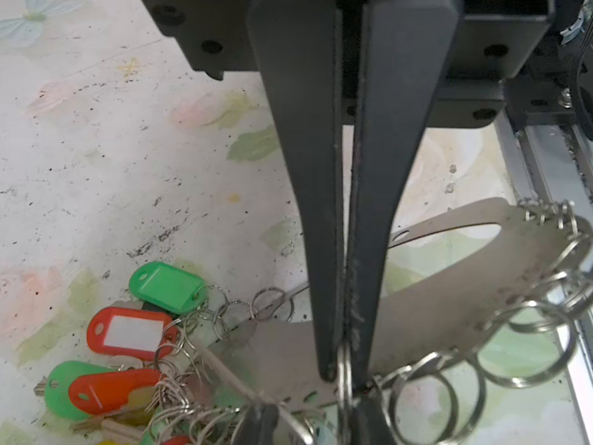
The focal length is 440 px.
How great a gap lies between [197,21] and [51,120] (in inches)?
11.58

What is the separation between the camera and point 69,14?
1.431 ft

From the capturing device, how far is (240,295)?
0.245m

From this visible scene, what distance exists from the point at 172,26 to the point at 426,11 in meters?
0.060

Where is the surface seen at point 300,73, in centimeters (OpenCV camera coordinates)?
(0.1, -3.0, 9.1)

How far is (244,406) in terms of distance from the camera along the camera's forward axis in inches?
6.09

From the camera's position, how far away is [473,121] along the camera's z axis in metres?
0.140

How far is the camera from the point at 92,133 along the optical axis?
13.07 inches

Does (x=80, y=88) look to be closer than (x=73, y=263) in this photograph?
No

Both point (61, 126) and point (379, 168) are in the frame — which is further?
point (61, 126)

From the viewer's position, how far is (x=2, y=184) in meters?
0.314

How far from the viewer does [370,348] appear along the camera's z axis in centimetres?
9.8

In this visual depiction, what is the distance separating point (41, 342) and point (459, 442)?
208 millimetres

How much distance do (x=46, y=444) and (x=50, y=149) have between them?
0.631 ft

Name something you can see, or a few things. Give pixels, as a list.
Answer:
- keyring (451, 293)

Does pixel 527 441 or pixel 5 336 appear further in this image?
pixel 5 336

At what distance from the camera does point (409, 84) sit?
8.9 cm

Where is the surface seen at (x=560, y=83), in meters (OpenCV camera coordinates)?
(0.179, -0.089, 0.288)
